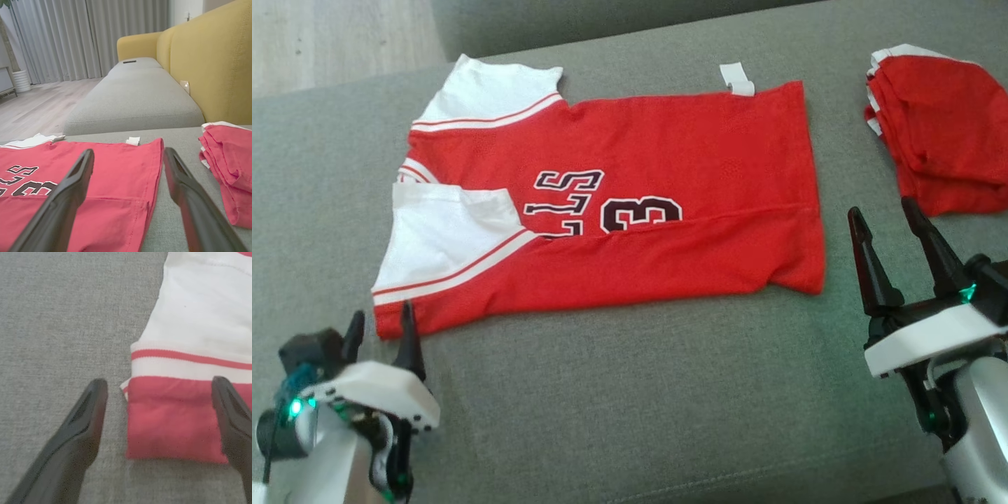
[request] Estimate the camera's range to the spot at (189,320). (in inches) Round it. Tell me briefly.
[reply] 6 inches.
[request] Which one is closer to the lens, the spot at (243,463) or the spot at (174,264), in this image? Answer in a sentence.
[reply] The spot at (243,463) sits closer.
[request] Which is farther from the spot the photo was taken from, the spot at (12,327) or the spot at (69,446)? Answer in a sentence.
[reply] The spot at (12,327) is further.
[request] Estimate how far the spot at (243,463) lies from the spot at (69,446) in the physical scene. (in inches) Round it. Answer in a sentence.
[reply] I'd say 2 inches.
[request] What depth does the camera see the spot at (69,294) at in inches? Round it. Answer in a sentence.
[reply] The depth is 7 inches.
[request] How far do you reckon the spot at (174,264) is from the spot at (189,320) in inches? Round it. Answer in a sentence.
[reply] I'd say 2 inches.
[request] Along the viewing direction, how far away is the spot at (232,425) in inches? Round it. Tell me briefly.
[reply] Maybe 3 inches.
